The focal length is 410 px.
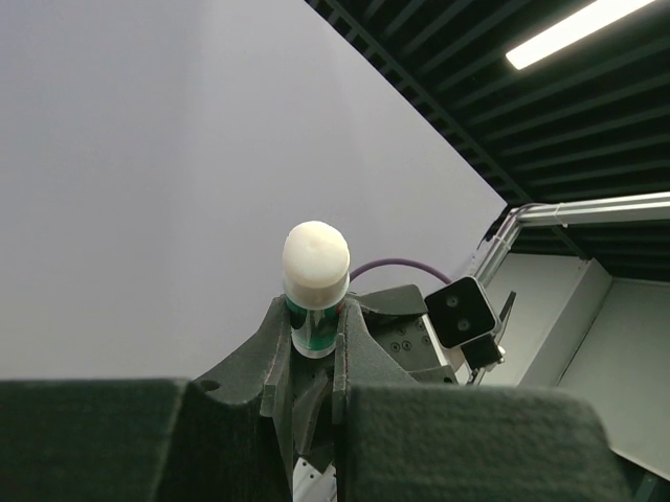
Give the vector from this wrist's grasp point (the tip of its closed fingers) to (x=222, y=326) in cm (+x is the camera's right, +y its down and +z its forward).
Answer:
(-21.1, 11.4, 61.9)

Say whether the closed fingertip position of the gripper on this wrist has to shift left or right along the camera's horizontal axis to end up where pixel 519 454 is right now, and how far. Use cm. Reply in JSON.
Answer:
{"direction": "right", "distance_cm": 2.0}

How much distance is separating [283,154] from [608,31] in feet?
5.897

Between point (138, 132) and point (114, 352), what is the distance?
38.7 cm

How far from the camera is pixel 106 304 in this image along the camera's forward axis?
27.75 inches

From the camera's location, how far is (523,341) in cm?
315.8

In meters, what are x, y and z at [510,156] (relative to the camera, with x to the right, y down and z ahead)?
(1.165, -0.677, 2.770)

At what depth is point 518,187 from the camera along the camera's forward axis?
9.684ft

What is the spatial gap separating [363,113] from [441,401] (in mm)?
842

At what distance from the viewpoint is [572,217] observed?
811 mm

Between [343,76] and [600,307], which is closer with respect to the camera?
[343,76]

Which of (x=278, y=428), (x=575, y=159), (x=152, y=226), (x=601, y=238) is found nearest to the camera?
(x=278, y=428)

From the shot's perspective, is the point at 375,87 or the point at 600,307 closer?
the point at 375,87

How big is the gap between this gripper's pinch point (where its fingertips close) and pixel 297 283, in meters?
0.041

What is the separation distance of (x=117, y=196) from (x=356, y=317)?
704mm

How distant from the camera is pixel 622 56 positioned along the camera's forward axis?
70.36 inches

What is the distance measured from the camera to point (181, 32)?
71.0 cm

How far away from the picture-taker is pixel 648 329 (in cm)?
287.0

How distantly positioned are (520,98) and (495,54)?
318 millimetres

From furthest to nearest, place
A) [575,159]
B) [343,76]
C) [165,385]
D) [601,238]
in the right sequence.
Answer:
[601,238] > [575,159] > [343,76] > [165,385]

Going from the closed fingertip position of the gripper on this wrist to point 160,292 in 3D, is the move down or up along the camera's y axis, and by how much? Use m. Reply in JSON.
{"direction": "down", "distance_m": 0.046}

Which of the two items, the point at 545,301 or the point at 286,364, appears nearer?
the point at 286,364

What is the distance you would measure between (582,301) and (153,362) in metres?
3.276

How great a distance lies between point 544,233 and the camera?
332.1cm

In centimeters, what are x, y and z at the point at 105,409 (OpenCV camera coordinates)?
(-1.8, 1.2, 3.2)

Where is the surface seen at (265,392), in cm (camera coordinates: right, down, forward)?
(-1.3, 2.4, 7.2)

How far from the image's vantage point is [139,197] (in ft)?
2.327
